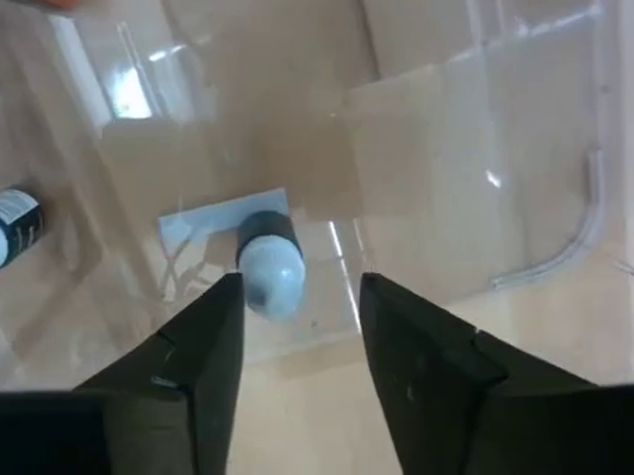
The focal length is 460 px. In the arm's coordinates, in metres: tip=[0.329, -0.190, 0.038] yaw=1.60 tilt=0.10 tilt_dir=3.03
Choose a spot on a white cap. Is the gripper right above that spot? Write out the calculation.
White cap: pixel (272, 262)
Where the gripper would land: (310, 294)
Gap right in the image ≈ -0.010 m
Gap up in the image ≈ 0.008 m
Image right, in the arm's axes = (cos(yaw), sin(yaw)) = (cos(1.60), sin(1.60)) = (-0.029, 1.000)
Image up, in the arm's axes = (-sin(yaw), cos(yaw)) = (-1.000, -0.029)
Move = gap right × image right + gap up × image up = -0.010 × (-0.029, 1.000) + 0.008 × (-1.000, -0.029) = (-0.008, -0.010) m
Goal = tip + move = (0.329, -0.190) + (-0.008, -0.010) = (0.321, -0.200) m
Distance to move = √((-0.008)² + (-0.010)²) = 0.013 m
Lined up (within 0.02 m)? 0.013 < 0.02, so yes
